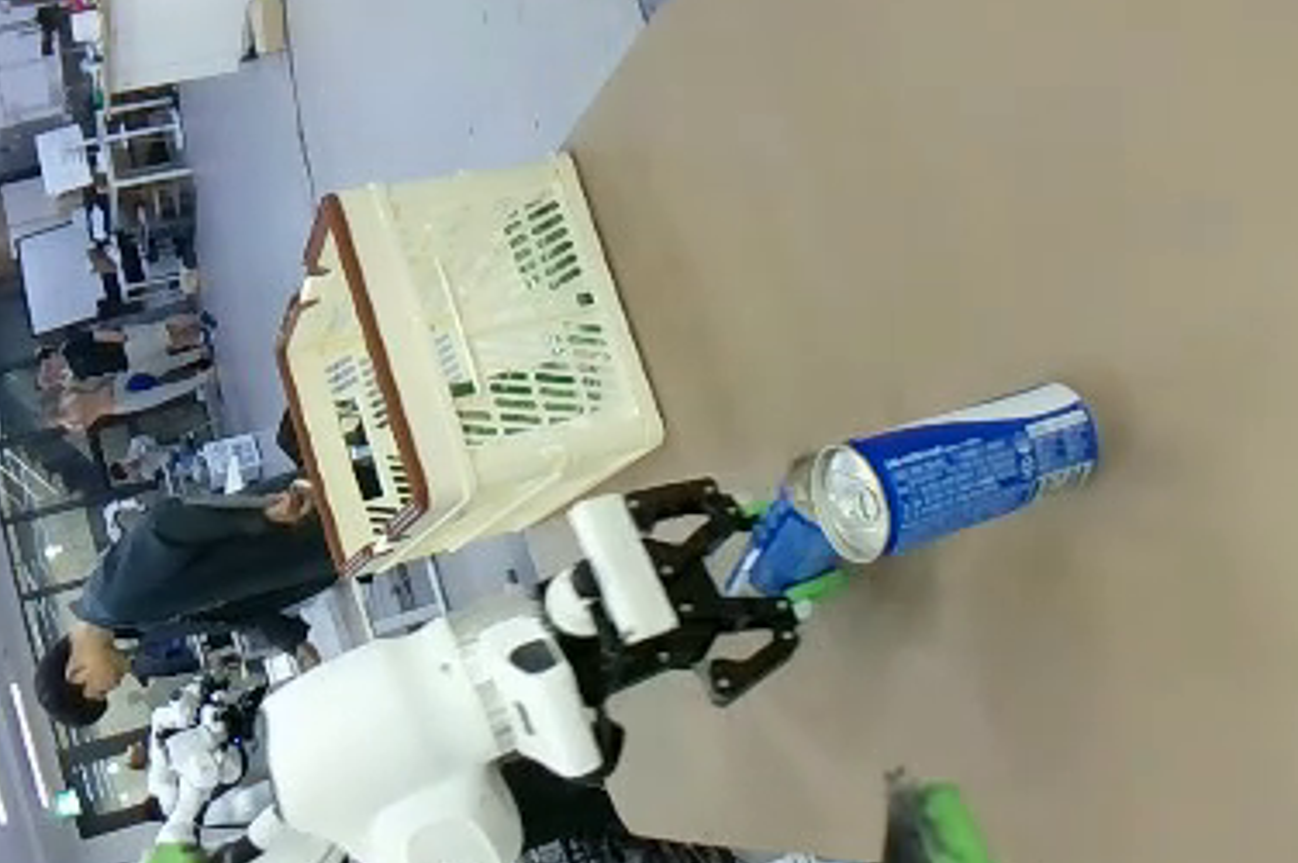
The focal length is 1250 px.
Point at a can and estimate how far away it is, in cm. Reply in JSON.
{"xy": [899, 488], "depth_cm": 52.4}
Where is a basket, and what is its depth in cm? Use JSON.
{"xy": [460, 367], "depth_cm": 91.0}
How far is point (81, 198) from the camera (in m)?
5.368
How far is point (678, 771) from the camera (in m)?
1.108
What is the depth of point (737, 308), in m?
0.821
